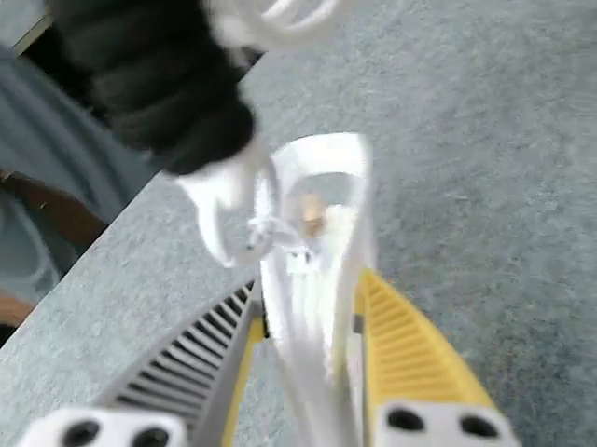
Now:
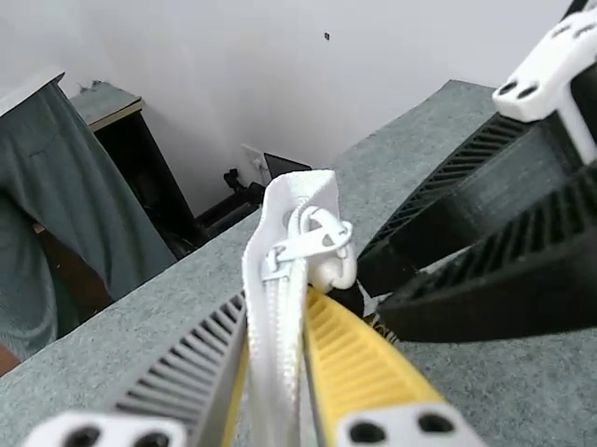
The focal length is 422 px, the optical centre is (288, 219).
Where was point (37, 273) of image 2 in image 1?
[15, 220]
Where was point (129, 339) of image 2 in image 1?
[120, 277]
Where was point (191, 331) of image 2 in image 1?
on the gripper
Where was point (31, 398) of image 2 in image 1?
[40, 358]
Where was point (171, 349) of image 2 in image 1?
on the gripper
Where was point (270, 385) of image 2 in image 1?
moved
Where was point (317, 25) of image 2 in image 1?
out of view
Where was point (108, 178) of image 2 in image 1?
[49, 99]
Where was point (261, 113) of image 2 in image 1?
out of view
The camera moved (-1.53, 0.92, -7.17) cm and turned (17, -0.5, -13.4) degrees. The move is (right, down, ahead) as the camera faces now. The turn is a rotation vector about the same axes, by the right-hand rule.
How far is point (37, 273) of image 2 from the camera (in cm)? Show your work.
In image 1: (15, 220)
Lens distortion: small
Corrected for the turn = (15, 220) rotated by (-17, 0.5, 13.4) degrees = (7, 282)
Parallax in x = 7 - 37 = -30 px
Pixels from centre = 7 - 288 = -281 px
Depth = (focal length * move right - pixels from centre * move ahead) / parallax = (422 * (-1.53) - (-281) * (-7.17)) / (-30) = (-645.66 - 2014.77) / (-30) = -2660.43 / (-30) = 88.7 cm
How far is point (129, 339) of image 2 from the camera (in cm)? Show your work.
In image 1: (120, 277)
Lens distortion: small
Corrected for the turn = (120, 277) rotated by (-17, 0.5, 13.4) degrees = (87, 367)
Parallax in x = 87 - 129 = -42 px
Pixels from centre = 87 - 288 = -201 px
Depth = (focal length * move right - pixels from centre * move ahead) / parallax = (422 * (-1.53) - (-201) * (-7.17)) / (-42) = (-645.66 - 1441.17) / (-42) = -2086.83 / (-42) = 49.7 cm
